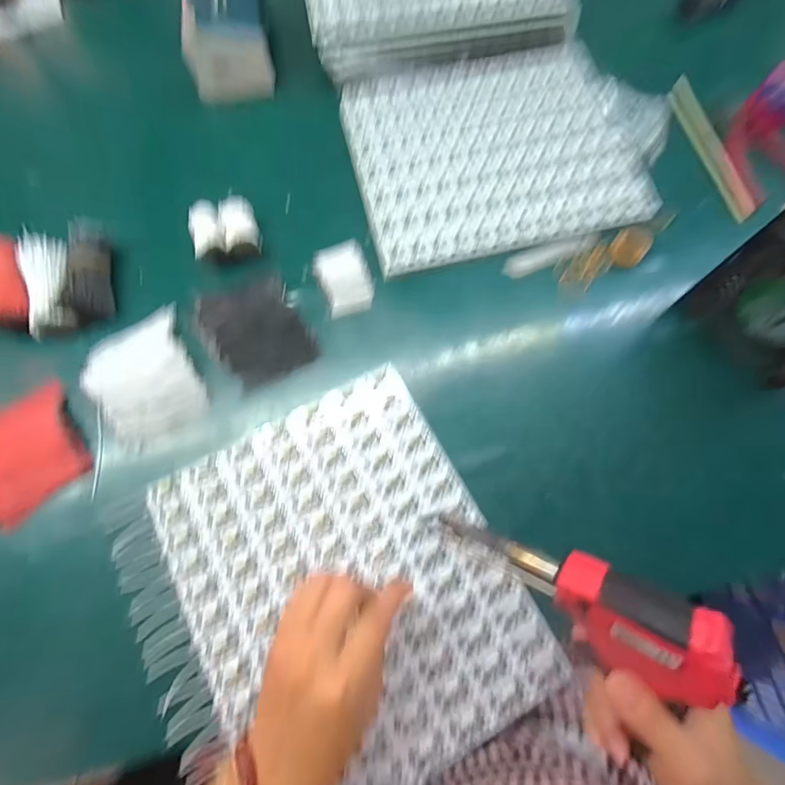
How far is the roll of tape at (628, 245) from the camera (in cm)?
43.3
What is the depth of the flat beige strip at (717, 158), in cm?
47.5
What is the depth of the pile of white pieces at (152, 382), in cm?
39.3
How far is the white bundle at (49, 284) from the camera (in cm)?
41.1
